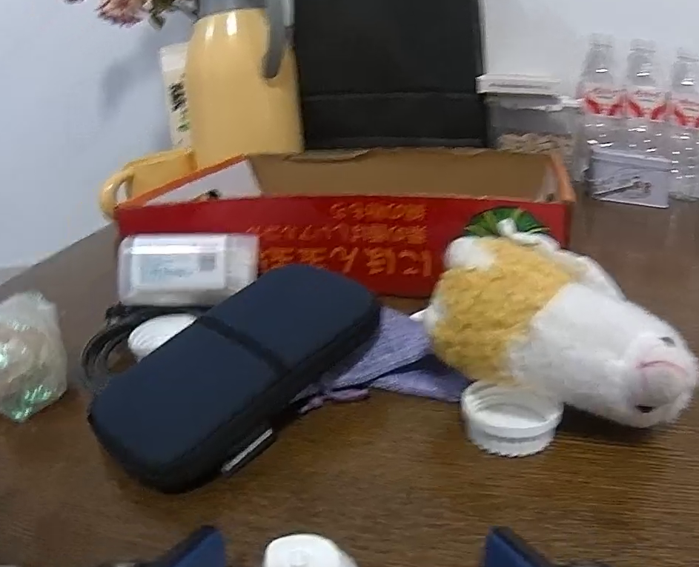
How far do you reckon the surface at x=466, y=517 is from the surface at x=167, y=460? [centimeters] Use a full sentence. The Euclidean distance from the surface at x=466, y=517 to the surface at x=167, y=460 measures 11.3 cm.
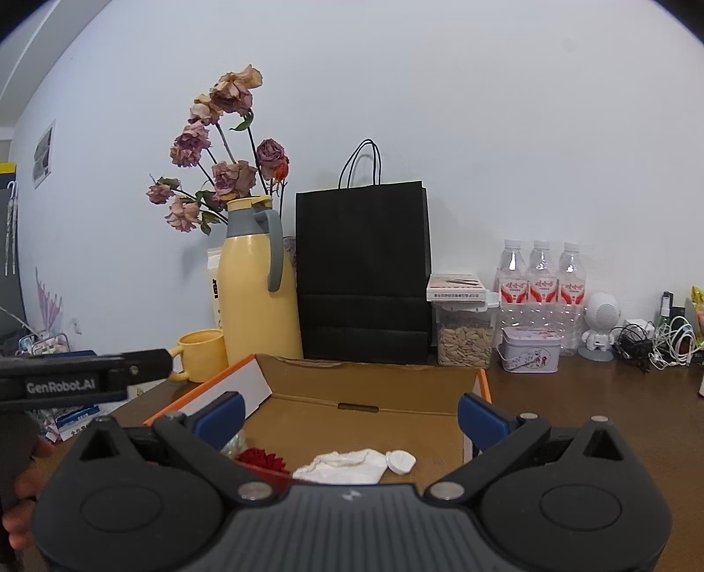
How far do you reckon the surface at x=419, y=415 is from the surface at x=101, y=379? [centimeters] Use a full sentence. The Euclidean distance from the surface at x=419, y=415 to the surface at x=101, y=379 measures 37.3 cm.
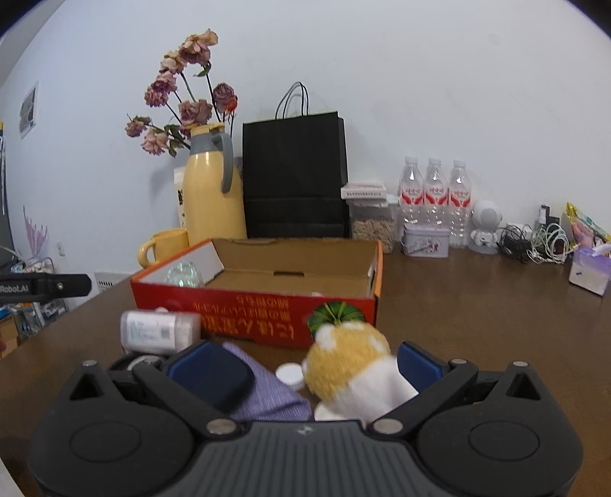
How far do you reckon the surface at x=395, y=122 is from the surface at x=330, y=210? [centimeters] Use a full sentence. The Euclidean distance from the surface at x=395, y=122 to the surface at x=330, y=210 measures 29.7 cm.
